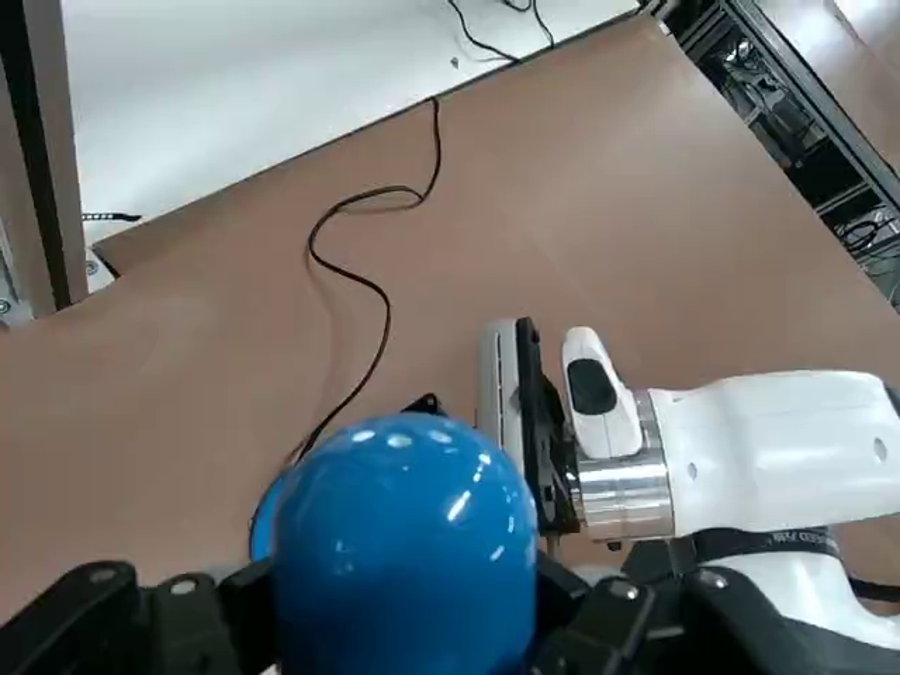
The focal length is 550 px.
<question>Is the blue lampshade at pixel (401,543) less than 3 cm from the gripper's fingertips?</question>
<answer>no</answer>
